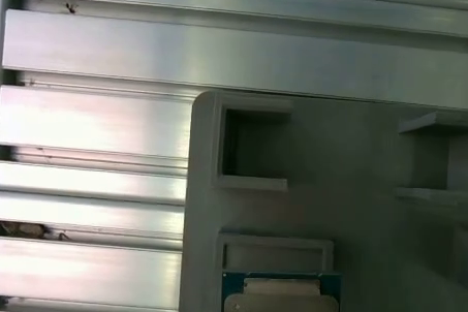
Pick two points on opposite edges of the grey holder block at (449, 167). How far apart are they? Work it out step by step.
True size ~ 3.9 cm
Edges: (447, 202), (454, 113)
Size in pixels = sqrt((454 - 447)**2 + (202 - 113)**2) = 89 px
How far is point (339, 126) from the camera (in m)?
0.210
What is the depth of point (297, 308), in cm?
15.0
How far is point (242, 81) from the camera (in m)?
0.215
